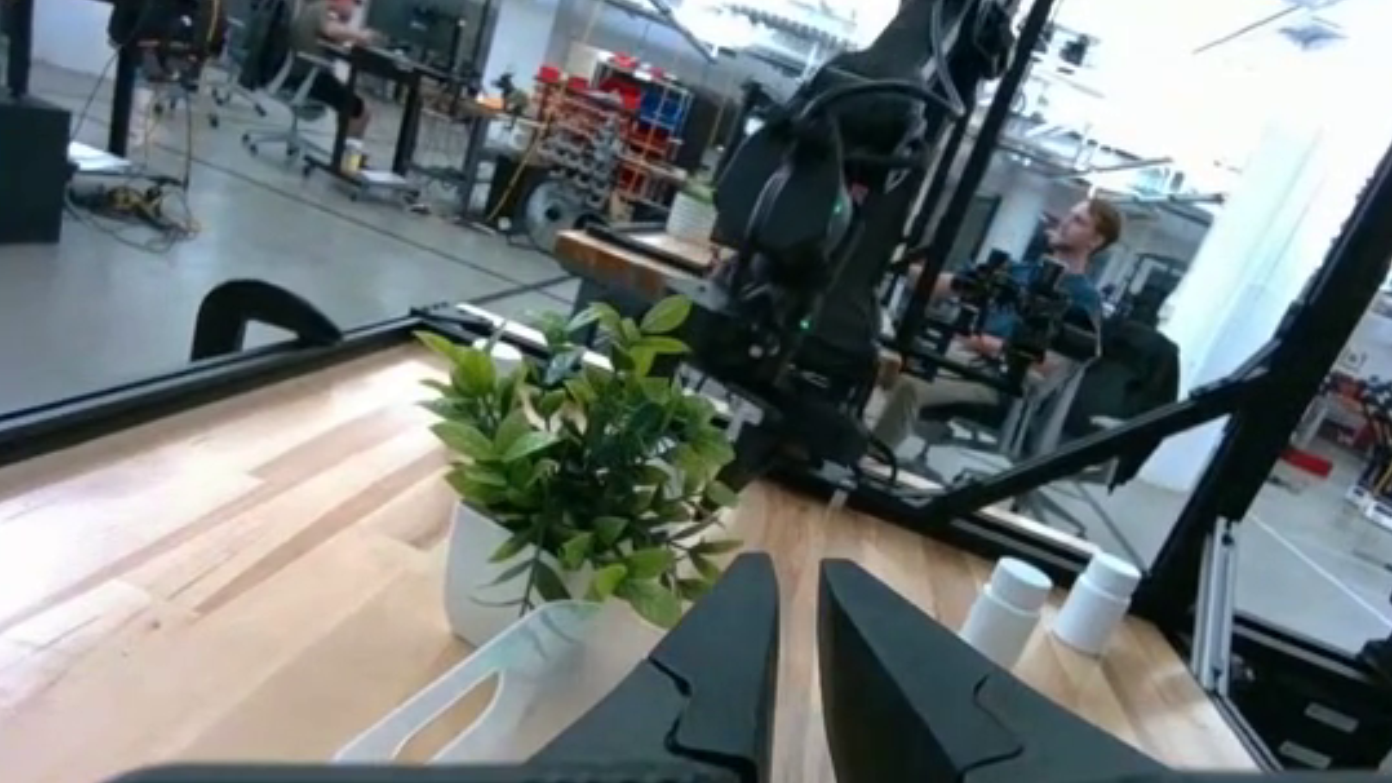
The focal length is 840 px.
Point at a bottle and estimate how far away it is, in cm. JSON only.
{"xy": [1000, 621], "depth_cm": 53.8}
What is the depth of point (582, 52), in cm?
428.2
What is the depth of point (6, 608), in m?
0.319
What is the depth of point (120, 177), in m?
3.561
